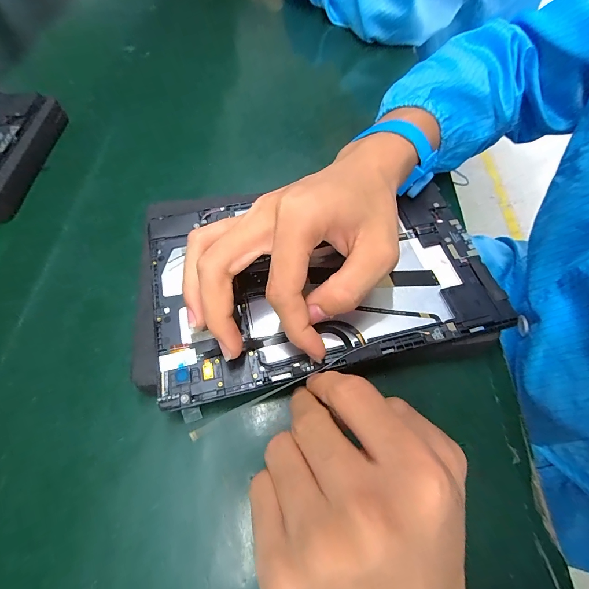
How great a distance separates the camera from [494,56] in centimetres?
30.5

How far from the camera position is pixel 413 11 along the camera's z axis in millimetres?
414

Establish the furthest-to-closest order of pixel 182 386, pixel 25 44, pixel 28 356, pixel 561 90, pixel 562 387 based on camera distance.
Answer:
pixel 25 44, pixel 561 90, pixel 562 387, pixel 28 356, pixel 182 386

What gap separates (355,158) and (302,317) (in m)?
0.12

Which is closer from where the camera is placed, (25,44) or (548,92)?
(548,92)

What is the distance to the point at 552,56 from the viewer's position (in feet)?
0.94

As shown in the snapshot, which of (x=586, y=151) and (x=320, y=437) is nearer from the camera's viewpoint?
(x=320, y=437)

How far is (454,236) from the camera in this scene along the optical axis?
0.26 m

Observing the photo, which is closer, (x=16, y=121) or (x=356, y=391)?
(x=356, y=391)

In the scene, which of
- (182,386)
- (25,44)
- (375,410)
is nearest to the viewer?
(375,410)

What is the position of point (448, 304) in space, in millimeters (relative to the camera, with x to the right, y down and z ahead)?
(108, 7, 229)

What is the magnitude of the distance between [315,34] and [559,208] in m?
0.45

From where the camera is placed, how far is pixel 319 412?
0.15 m

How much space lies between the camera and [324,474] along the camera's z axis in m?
0.12

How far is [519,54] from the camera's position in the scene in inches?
11.65

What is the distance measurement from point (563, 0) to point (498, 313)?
0.907 ft

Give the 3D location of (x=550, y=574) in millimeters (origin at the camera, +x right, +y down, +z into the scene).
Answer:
(139, 152, 179)

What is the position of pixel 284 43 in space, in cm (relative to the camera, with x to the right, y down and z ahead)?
(-1.8, -48.3, 63.1)

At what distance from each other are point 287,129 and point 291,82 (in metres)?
0.09

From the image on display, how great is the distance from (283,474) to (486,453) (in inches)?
5.92

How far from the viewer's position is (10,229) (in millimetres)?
286

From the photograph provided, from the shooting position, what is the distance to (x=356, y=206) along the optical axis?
0.632 ft

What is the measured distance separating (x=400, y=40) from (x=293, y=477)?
547mm
